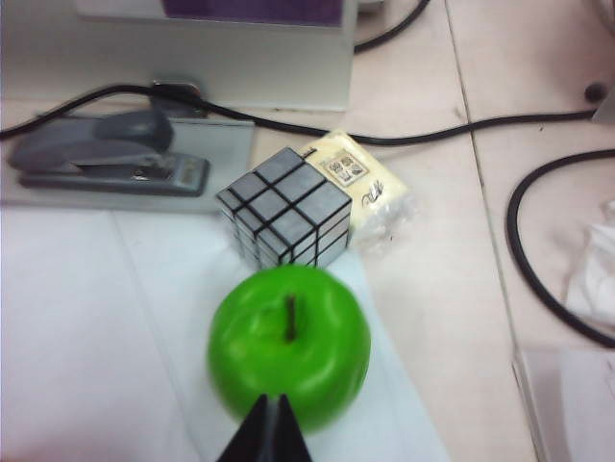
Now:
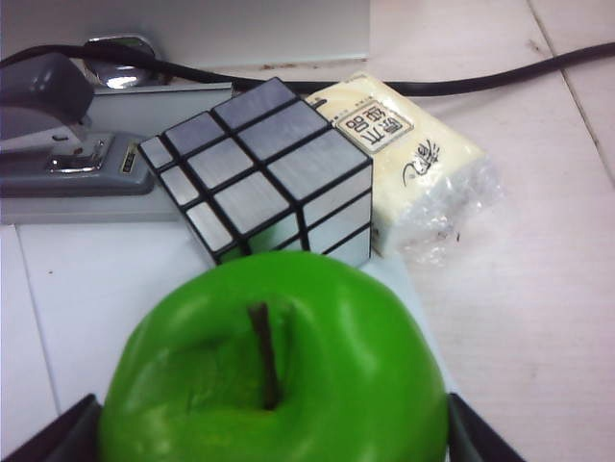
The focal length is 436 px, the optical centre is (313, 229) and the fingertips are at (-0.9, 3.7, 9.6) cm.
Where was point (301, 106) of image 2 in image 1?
[307, 167]
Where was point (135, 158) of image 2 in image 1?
[192, 172]
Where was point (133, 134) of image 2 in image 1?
[189, 155]
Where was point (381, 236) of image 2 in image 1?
[349, 236]
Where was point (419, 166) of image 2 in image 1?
[371, 196]
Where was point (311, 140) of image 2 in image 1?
[317, 188]
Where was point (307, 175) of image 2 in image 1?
[318, 209]
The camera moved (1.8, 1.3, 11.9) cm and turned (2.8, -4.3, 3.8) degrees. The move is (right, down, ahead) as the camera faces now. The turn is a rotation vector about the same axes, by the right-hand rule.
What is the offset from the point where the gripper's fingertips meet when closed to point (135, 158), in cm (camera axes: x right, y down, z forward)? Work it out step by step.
In image 1: (192, 172)
Lens distortion: small
Without the rotation = (192, 172) rotated by (-2.8, 4.3, -3.8) degrees = (224, 201)
Shift in x = 224 − 135 = 89 px
Pixels from centre = 224 − 313 = -89 px
Depth = (focal length × move right − pixels from centre × move ahead) / shift = (436 × 1.8 − (-89) × 11.9) / 89 = (784.8 − (-1059.1)) / 89 = 1843.9 / 89 = 20.7 cm
Right of the camera = (x − centre x) × depth / focal length = (135 − 313) × 20.7 / 436 = -8.5 cm
Down from the camera = (y − centre y) × depth / focal length = (158 − 229) × 20.7 / 436 = -3.4 cm
Offset = (right, down, depth) − fingertips = (-8.5, -3.4, 20.7) − (-0.9, 3.7, 9.6) = (-7.6, -7.1, 11.1) cm
Would closing now pinch that exact spot? no
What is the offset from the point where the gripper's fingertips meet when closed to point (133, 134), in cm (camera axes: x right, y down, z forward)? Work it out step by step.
In image 1: (189, 155)
Lens distortion: small
Without the rotation = (189, 155) rotated by (-2.8, 4.3, -3.8) degrees = (221, 185)
Shift in x = 221 − 133 = 88 px
Pixels from centre = 221 − 313 = -92 px
Depth = (focal length × move right − pixels from centre × move ahead) / shift = (436 × 1.8 − (-92) × 11.9) / 88 = (784.8 − (-1094.8)) / 88 = 1879.6 / 88 = 21.4 cm
Right of the camera = (x − centre x) × depth / focal length = (133 − 313) × 21.4 / 436 = -8.8 cm
Down from the camera = (y − centre y) × depth / focal length = (134 − 229) × 21.4 / 436 = -4.7 cm
Offset = (right, down, depth) − fingertips = (-8.8, -4.7, 21.4) − (-0.9, 3.7, 9.6) = (-7.9, -8.4, 11.8) cm
Would closing now pinch that exact spot? no
